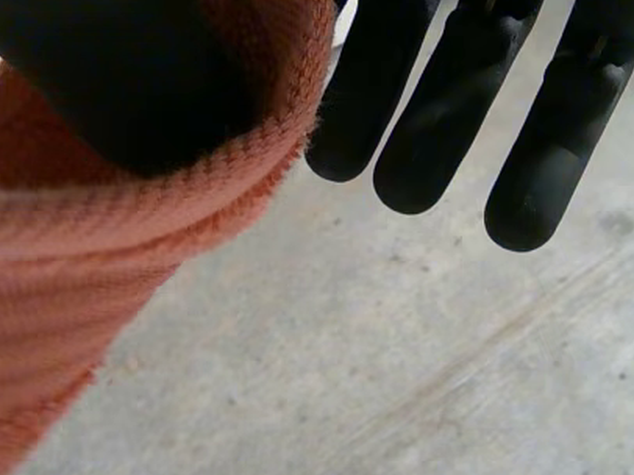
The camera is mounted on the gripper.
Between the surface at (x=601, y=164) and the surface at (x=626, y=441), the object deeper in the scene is the surface at (x=601, y=164).
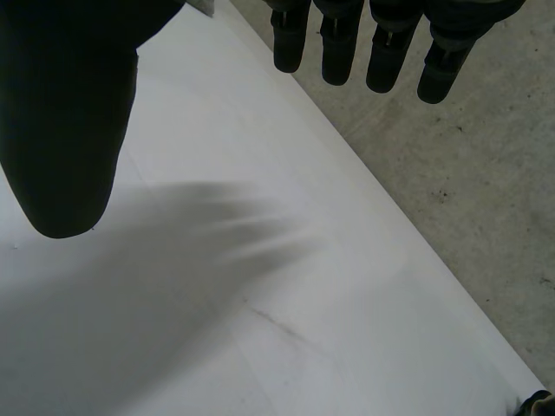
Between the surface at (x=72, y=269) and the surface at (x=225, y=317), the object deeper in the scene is the surface at (x=225, y=317).
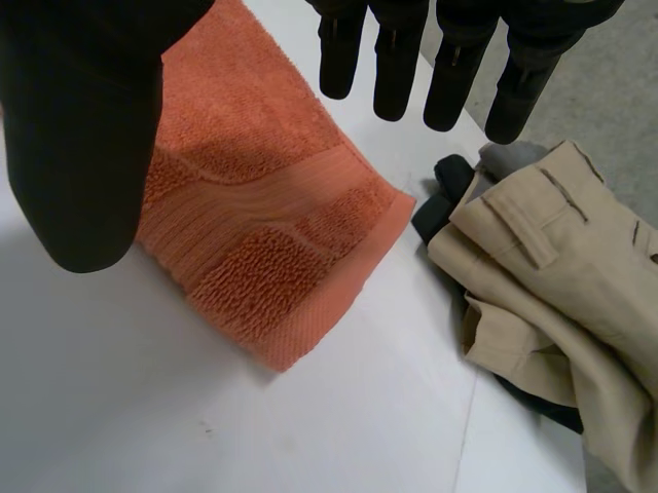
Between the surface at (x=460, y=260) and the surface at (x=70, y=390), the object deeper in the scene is the surface at (x=460, y=260).
